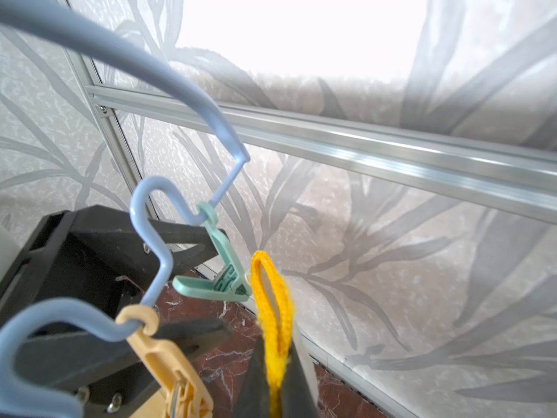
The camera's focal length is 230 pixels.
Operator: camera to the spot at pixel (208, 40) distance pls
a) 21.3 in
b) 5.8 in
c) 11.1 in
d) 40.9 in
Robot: c) 11.1 in
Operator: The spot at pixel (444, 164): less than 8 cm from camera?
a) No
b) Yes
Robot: a) No
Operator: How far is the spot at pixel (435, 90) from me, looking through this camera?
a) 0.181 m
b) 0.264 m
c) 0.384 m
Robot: a) 0.181 m
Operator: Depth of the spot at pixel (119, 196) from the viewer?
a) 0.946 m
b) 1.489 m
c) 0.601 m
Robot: c) 0.601 m
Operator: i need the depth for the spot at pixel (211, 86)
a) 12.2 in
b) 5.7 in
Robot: a) 12.2 in
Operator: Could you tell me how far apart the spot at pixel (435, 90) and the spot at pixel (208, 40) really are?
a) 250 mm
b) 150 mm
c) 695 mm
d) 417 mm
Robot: a) 250 mm
